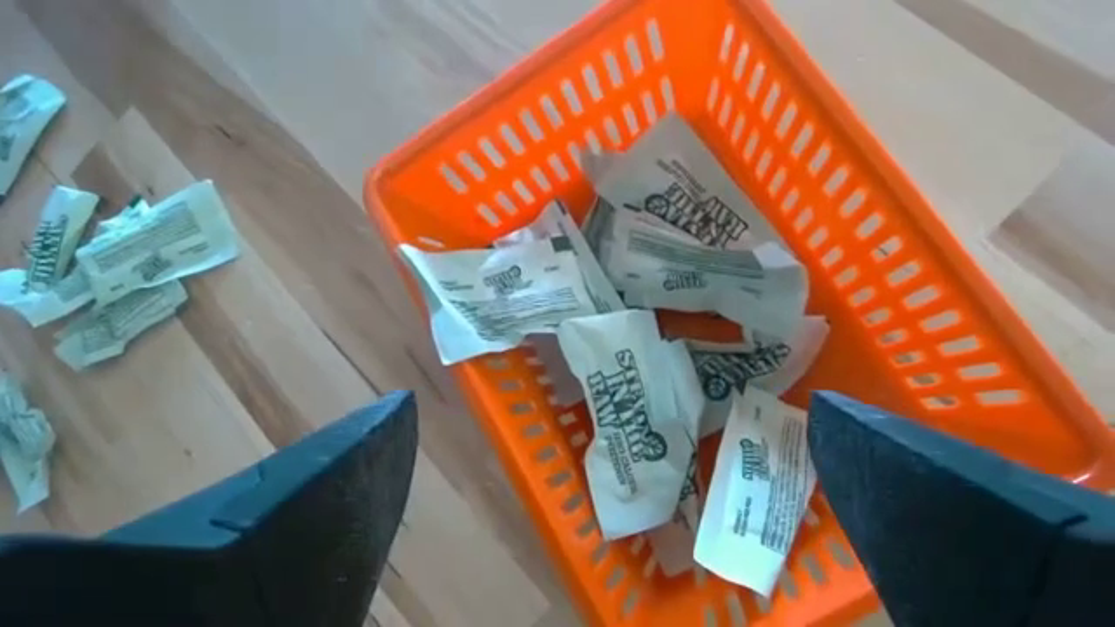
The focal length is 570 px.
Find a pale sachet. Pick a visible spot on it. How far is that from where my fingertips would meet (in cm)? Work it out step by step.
Where the fingertips would meet: at (618, 412), depth ~ 10.9 cm
Pale sachet: at (763, 476), depth ~ 14.9 cm
Ahead = object depth - fingertip depth = 14.9 - 10.9 = 4.0 cm
Right of the fingertips ~ 4.2 cm
Down from the fingertips ~ 2.4 cm
Total distance = sqrt(ahead**2 + right**2 + down**2) = sqrt(4.0**2 + 4.2**2 + 2.4**2) = 6.3 cm
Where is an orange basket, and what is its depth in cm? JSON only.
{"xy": [934, 354], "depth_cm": 14.4}
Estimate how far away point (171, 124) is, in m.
0.247
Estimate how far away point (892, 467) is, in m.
0.083
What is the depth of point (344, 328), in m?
0.215
